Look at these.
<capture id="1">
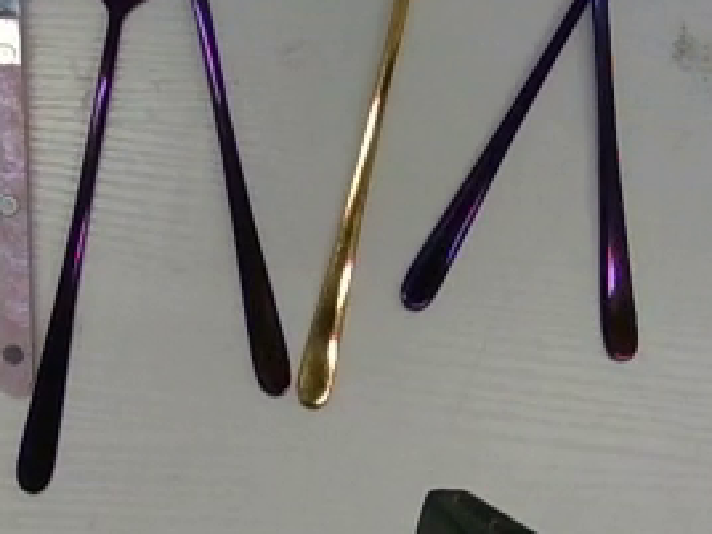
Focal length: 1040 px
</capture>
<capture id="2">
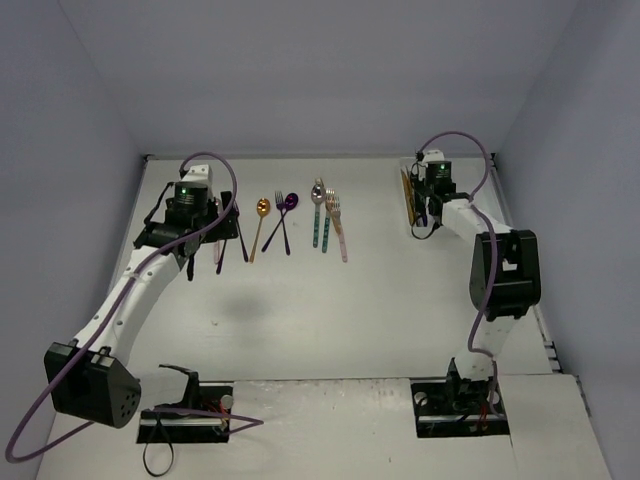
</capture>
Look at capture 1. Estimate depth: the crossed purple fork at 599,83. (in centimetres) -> 36.0
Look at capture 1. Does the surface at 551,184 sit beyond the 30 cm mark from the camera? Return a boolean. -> true
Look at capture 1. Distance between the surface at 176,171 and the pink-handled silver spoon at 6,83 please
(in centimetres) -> 5.9
